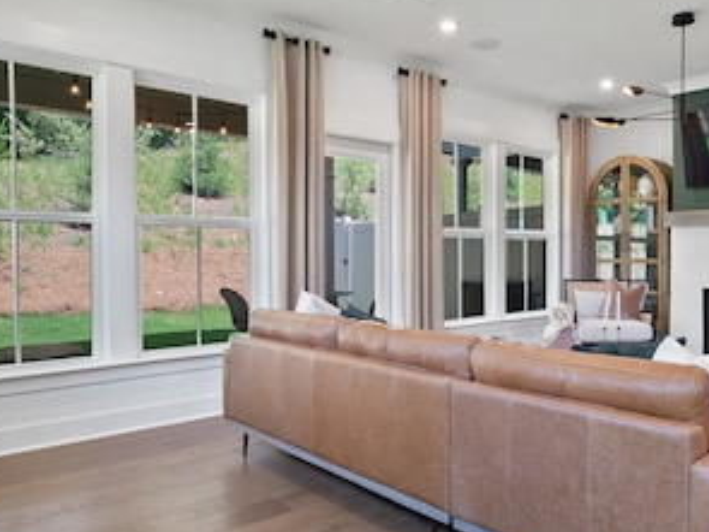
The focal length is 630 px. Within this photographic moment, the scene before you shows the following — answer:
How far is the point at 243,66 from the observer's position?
4612 mm

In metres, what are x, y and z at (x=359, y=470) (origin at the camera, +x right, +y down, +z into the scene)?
(0.04, 0.87, 2.73)

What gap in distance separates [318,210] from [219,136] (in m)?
0.89

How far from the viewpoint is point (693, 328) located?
235 inches

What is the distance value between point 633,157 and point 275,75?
4.19 m

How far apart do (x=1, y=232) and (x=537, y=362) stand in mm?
3344

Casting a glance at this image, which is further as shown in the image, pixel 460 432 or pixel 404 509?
pixel 404 509

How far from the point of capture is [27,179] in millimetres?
4043

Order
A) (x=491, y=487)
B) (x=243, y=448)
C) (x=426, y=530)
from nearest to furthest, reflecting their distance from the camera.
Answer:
(x=491, y=487)
(x=426, y=530)
(x=243, y=448)

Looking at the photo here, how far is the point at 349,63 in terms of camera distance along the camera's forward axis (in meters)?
5.20

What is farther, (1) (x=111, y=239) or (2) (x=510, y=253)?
(2) (x=510, y=253)

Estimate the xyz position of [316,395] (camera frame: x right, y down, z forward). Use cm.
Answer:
(-16, 59, 295)

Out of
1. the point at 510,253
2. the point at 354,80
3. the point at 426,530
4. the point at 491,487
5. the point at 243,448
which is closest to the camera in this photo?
the point at 491,487

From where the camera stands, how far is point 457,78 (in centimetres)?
598

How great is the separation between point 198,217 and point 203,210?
71mm

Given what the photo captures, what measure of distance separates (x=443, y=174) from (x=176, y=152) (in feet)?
8.48

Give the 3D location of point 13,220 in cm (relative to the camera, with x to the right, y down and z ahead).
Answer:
(-200, -28, 400)

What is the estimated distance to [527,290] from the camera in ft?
22.8

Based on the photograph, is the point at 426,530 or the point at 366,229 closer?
the point at 426,530

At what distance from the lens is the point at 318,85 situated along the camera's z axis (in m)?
4.83

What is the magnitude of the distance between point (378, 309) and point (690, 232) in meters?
3.25

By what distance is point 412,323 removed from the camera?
542 centimetres

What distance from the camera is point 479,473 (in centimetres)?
218
